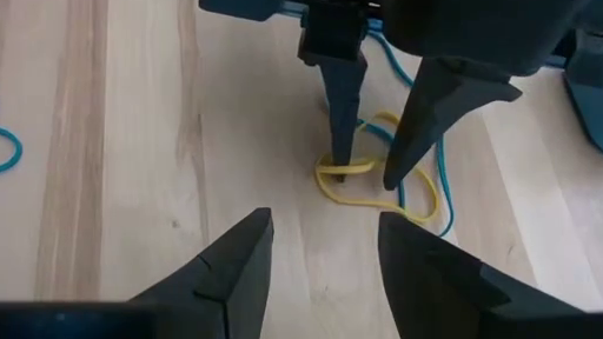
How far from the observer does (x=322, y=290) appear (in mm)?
190

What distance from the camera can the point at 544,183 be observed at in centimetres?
25.8

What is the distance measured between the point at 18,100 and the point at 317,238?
0.526 feet

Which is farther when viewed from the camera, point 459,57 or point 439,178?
point 439,178

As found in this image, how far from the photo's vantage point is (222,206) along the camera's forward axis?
18.9 centimetres

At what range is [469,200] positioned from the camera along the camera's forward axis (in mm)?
235

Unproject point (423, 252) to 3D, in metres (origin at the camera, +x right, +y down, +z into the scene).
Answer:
(0.025, 0.017, 0.079)

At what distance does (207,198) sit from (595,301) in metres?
0.241

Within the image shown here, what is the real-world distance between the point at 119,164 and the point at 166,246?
46mm

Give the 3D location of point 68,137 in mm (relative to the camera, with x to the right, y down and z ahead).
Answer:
(-111, -15, 178)

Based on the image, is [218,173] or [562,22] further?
[218,173]

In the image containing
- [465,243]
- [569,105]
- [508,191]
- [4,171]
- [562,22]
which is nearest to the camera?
[562,22]

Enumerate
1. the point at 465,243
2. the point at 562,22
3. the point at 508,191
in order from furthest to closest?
the point at 508,191
the point at 465,243
the point at 562,22

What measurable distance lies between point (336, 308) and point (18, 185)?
15.7 centimetres

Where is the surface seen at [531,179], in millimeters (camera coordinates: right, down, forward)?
(153, 7, 256)

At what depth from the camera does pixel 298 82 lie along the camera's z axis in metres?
0.227

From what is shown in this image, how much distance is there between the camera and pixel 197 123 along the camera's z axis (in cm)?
19.9

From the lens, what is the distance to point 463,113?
0.179m

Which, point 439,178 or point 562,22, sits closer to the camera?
point 562,22

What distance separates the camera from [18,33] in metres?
0.187

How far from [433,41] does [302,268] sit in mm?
125

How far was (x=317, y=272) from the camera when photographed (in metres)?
0.193

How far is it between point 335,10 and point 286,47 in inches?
3.22
